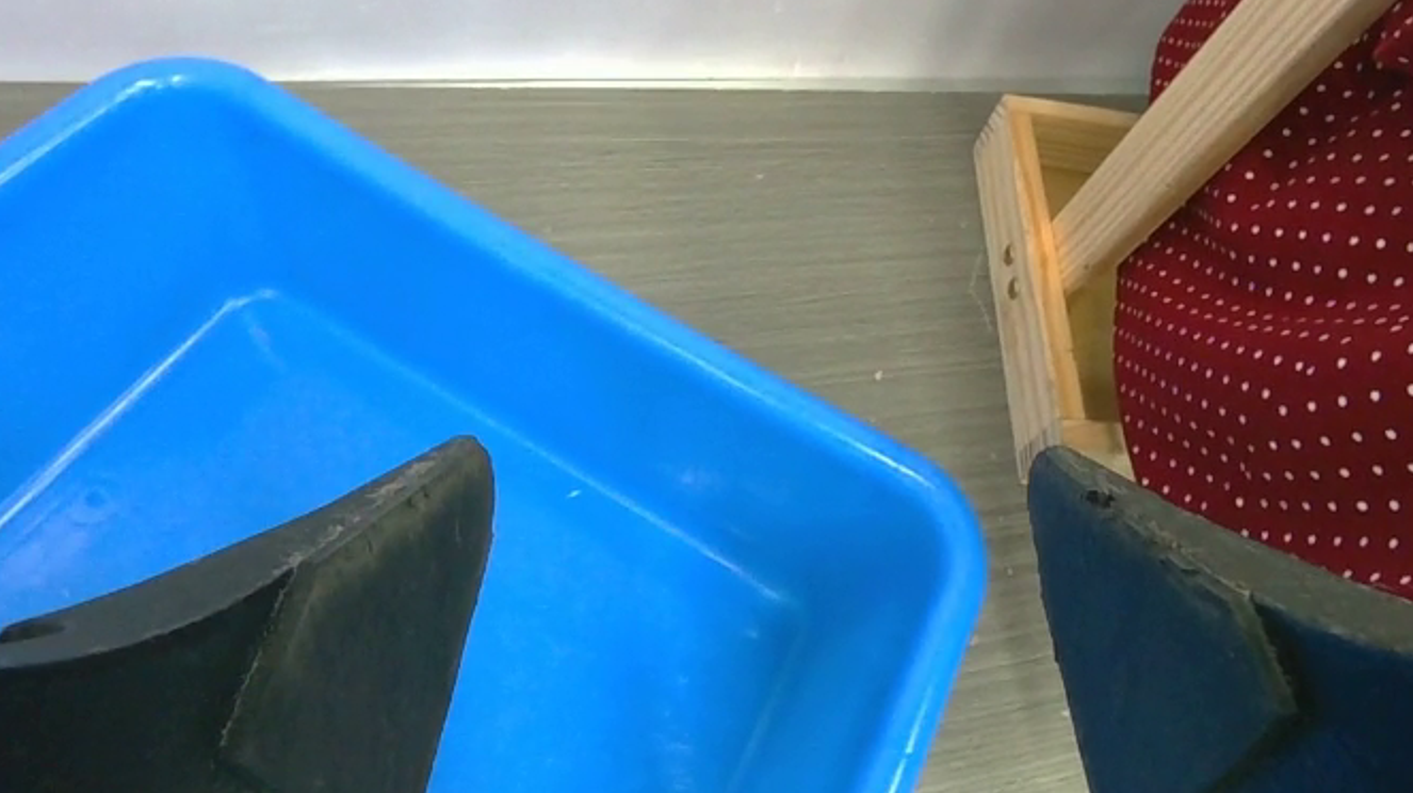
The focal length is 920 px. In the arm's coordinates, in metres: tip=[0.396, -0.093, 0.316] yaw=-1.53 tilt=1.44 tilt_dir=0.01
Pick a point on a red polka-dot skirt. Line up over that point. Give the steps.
Red polka-dot skirt: pixel (1397, 308)
Spot straight below the gripper: (628, 728)
Offset right in the picture ~ 0.208 m
Offset up in the picture ~ 0.089 m
Picture right, in the arm's axes = (cos(yaw), sin(yaw)) = (cos(-1.53), sin(-1.53)) = (0.041, -0.999)
Picture up, in the arm's axes = (-sin(yaw), cos(yaw)) = (0.999, 0.041)
Move = offset right * picture right + offset up * picture up = 0.208 * (0.041, -0.999) + 0.089 * (0.999, 0.041) = (0.097, -0.204) m
Target = tip + move = (0.396, -0.093) + (0.097, -0.204) = (0.493, -0.297) m
Distance to move = sqrt(0.097**2 + (-0.204)**2) = 0.226 m
Lined up to begin with (within 0.02 m)? 0.226 >= 0.02, so no
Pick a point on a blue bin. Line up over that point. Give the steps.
Blue bin: pixel (199, 312)
Spot straight below the gripper: (628, 728)
Offset right in the picture ~ -0.215 m
Offset up in the picture ~ 0.172 m
Picture right, in the arm's axes = (cos(yaw), sin(yaw)) = (cos(-1.53), sin(-1.53)) = (0.041, -0.999)
Picture up, in the arm's axes = (-sin(yaw), cos(yaw)) = (0.999, 0.041)
Move = offset right * picture right + offset up * picture up = -0.215 * (0.041, -0.999) + 0.172 * (0.999, 0.041) = (0.163, 0.222) m
Target = tip + move = (0.396, -0.093) + (0.163, 0.222) = (0.559, 0.129) m
Distance to move = sqrt(0.163**2 + 0.222**2) = 0.275 m
Lined up to begin with (within 0.02 m)? 0.275 >= 0.02, so no
